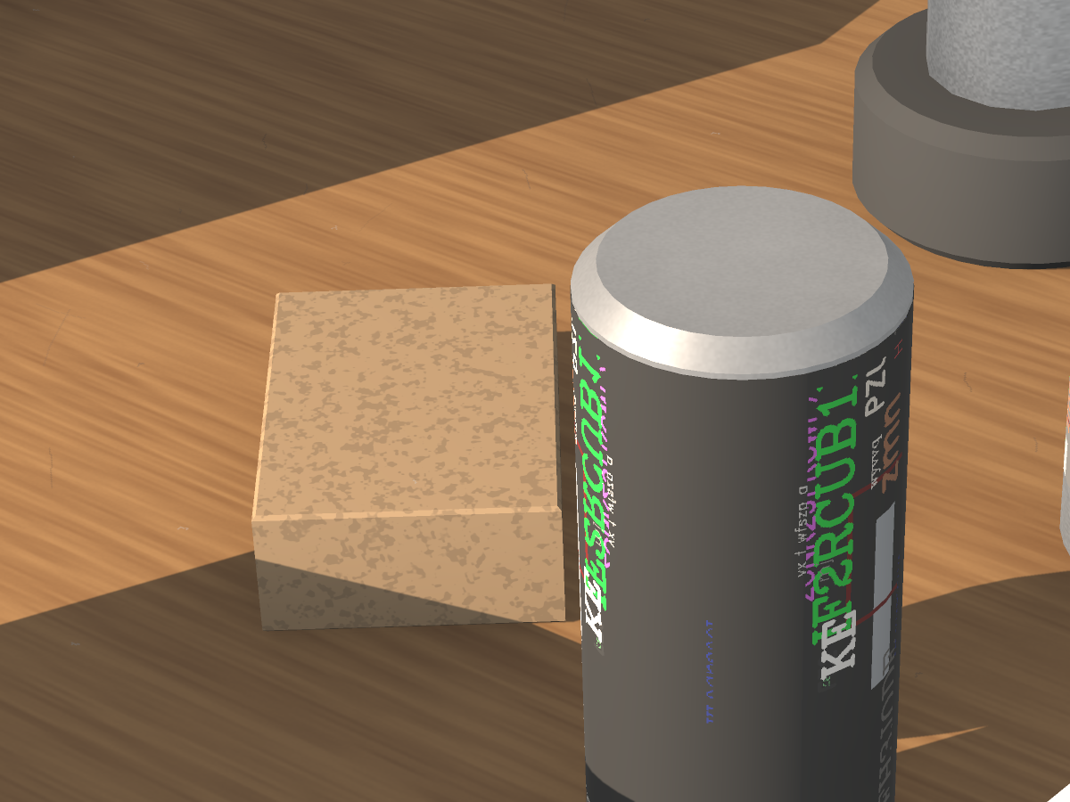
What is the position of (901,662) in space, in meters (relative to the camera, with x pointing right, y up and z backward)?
(0.071, -0.051, -0.625)

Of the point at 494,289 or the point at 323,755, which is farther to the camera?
the point at 494,289

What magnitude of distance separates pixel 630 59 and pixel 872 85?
0.104 meters

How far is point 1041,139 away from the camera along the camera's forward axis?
0.726m

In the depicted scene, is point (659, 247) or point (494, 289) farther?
point (494, 289)

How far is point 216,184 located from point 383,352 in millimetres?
135

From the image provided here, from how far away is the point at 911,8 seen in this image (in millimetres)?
858

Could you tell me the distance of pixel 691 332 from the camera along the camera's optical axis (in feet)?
1.568

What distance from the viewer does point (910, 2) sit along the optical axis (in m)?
0.861

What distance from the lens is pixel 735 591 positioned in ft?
1.632

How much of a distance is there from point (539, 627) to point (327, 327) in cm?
8.7

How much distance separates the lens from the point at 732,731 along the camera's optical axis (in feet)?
1.683

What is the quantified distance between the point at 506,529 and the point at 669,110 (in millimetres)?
217

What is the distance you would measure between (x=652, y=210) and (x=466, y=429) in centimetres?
14.7

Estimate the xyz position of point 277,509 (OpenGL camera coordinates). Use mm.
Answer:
(-50, -21, -626)

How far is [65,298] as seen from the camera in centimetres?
74.9

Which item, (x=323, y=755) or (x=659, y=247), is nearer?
(x=659, y=247)

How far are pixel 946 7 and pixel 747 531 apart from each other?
276mm

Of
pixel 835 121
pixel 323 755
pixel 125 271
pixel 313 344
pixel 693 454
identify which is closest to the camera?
pixel 693 454

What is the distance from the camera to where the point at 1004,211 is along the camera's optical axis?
0.733m

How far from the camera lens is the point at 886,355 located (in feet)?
1.594

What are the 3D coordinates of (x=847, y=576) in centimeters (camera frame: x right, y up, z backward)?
(4.9, -2.7, -50.2)

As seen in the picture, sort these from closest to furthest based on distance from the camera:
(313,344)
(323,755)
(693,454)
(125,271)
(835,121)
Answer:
(693,454) < (323,755) < (313,344) < (125,271) < (835,121)
